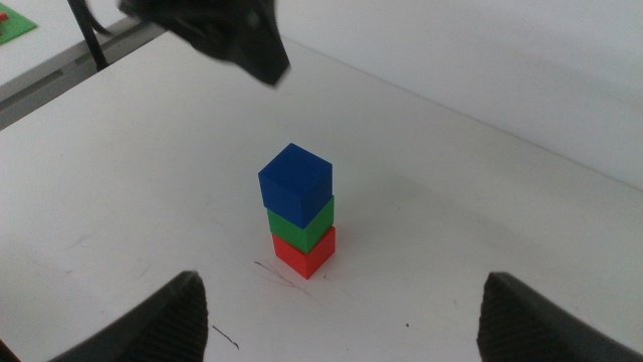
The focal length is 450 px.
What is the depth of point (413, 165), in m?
0.623
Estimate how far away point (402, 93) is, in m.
0.720
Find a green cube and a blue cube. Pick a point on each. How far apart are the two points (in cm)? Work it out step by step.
Green cube: at (302, 237), depth ≈ 45.4 cm
Blue cube: at (295, 177), depth ≈ 41.7 cm
Offset in the image plane ≈ 6.0 cm
Depth offset = 45.4 - 41.7 = 3.7 cm
Distance = √(offset in the image plane² + depth offset²) = √(6.0² + 3.7²) = 7.0 cm
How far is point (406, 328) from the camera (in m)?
0.473
